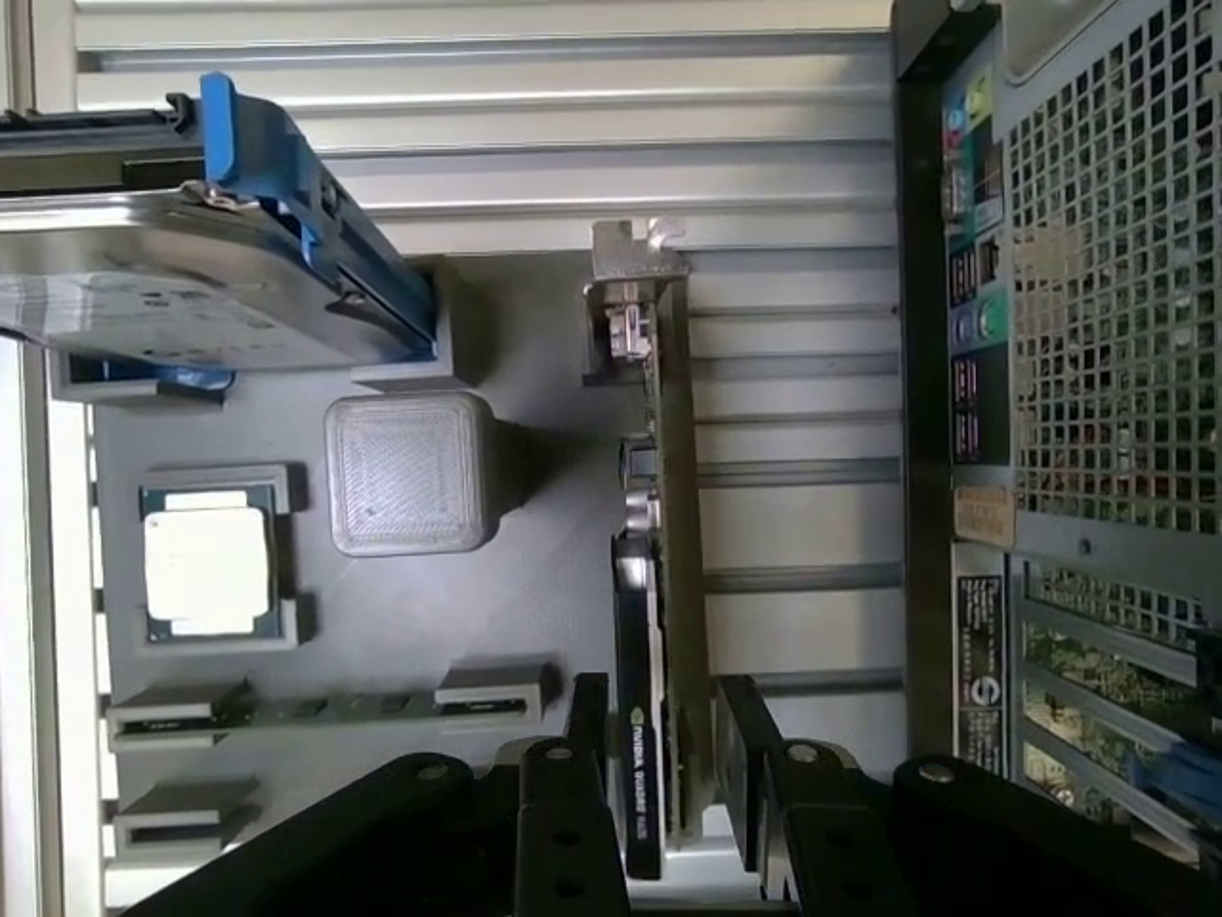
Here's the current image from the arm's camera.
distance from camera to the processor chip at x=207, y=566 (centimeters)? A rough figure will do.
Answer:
The camera is 26 cm from the processor chip at x=207, y=566.
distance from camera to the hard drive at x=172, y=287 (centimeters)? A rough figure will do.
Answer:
The camera is 16 cm from the hard drive at x=172, y=287.
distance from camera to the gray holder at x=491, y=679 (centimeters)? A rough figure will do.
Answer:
The camera is 26 cm from the gray holder at x=491, y=679.
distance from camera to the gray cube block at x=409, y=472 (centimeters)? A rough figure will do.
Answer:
The camera is 13 cm from the gray cube block at x=409, y=472.
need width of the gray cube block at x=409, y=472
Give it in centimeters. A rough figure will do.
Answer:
3 cm or so.
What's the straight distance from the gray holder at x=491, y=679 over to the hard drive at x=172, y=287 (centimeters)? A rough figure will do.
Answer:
Close to 16 cm.
